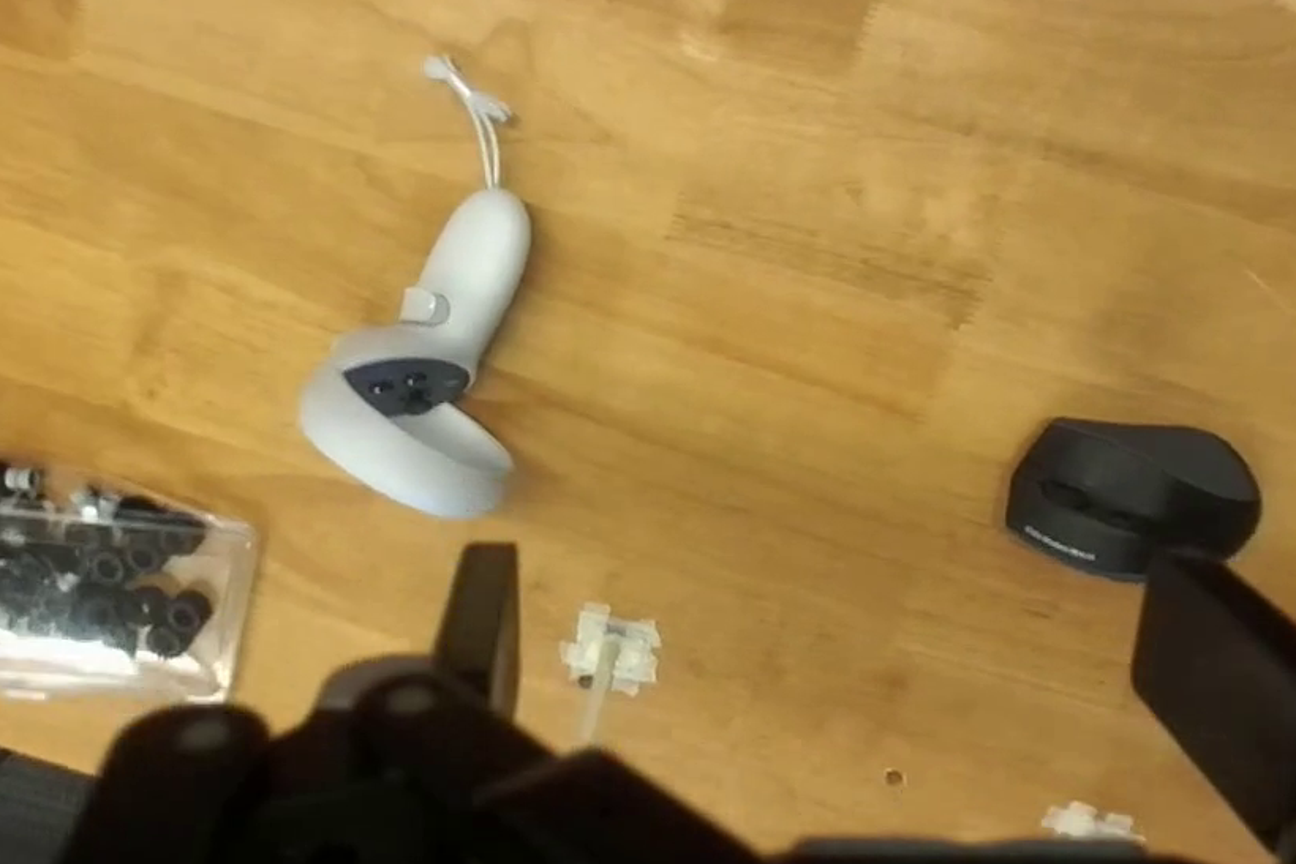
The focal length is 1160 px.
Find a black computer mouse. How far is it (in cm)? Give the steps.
Location: (1129, 493)
Endpoints: (1127, 580), (1140, 426)
Apparent size = sqrt((1140 - 1127)**2 + (580 - 426)**2) = 155 px
Physical size ~ 6.5 cm
Depth = focal length * physical size / apparent size = 1160 * 6.5 / 155 = 48.6 cm
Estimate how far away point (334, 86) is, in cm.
50.0
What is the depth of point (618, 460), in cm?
53.9
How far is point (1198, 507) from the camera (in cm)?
46.2
